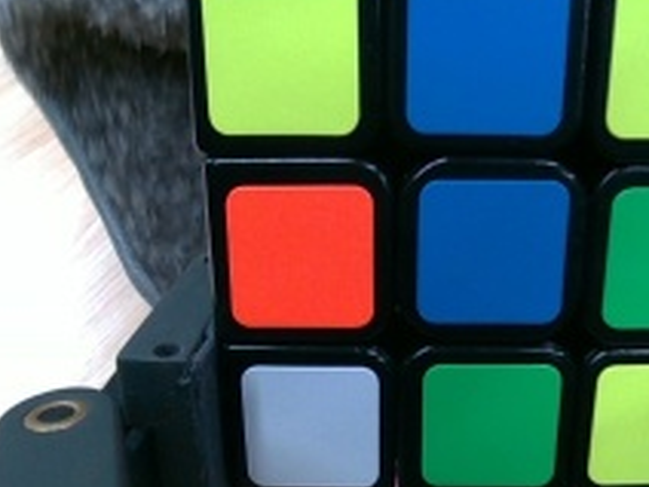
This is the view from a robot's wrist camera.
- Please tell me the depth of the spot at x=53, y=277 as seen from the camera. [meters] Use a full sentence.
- The estimated depth of the spot at x=53, y=277 from the camera is 0.242m.
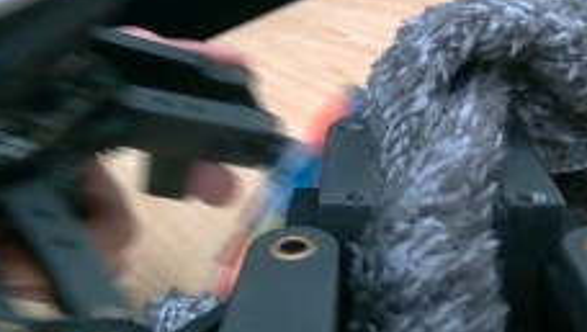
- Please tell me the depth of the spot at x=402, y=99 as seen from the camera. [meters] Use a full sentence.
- The estimated depth of the spot at x=402, y=99 from the camera is 0.077m.
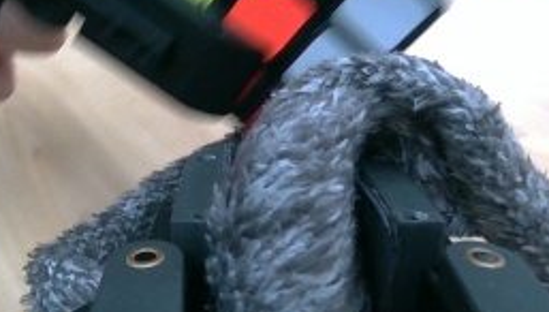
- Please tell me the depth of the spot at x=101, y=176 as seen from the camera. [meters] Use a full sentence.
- The estimated depth of the spot at x=101, y=176 from the camera is 0.231m.
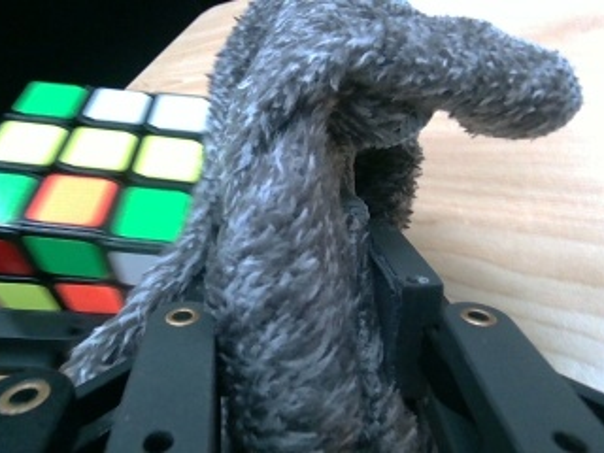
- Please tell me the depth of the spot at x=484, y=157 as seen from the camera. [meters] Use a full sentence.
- The estimated depth of the spot at x=484, y=157 from the camera is 0.218m.
